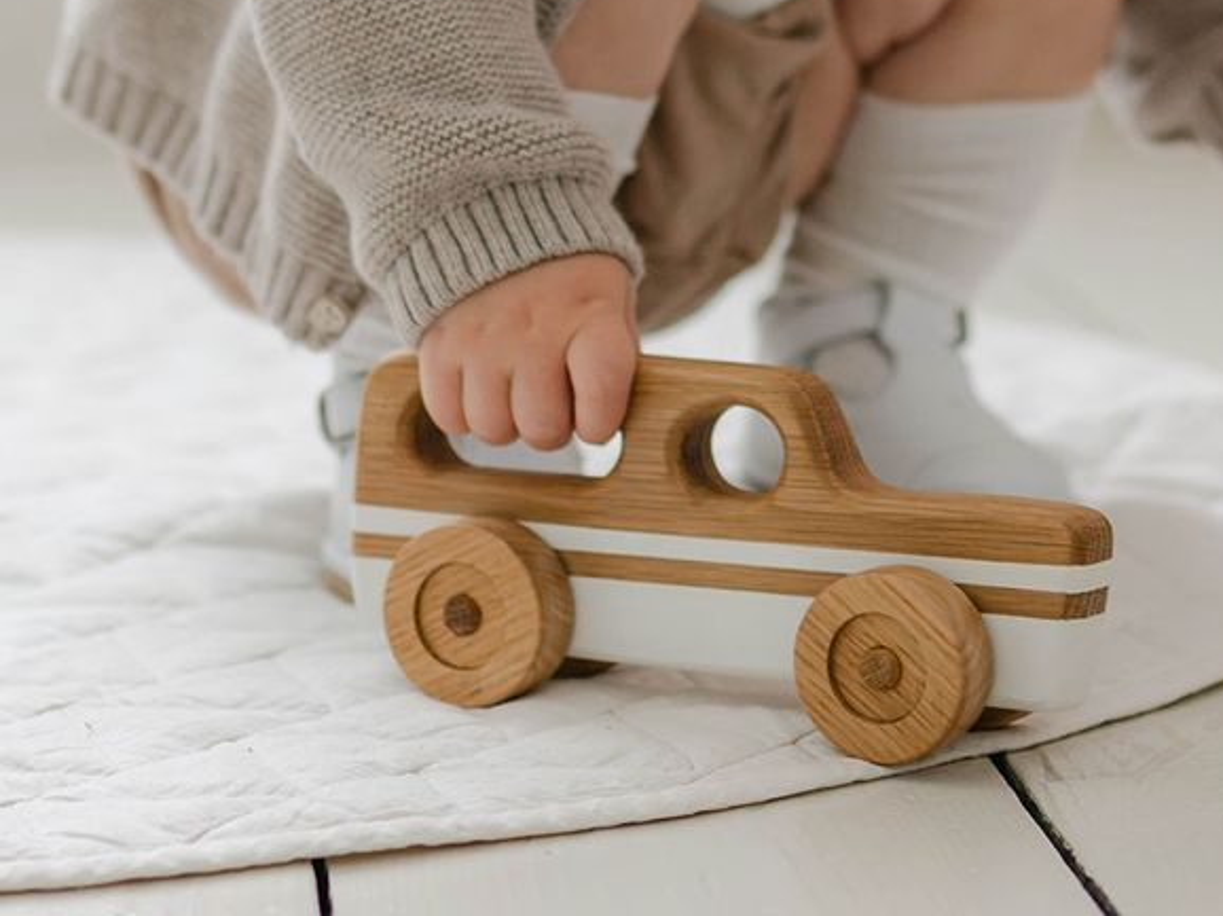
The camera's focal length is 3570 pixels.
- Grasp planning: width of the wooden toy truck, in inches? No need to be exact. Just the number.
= 3
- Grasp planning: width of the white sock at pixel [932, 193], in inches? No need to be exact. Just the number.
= 3
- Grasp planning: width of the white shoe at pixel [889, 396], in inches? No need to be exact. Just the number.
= 2
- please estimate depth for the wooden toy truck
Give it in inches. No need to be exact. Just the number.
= 34
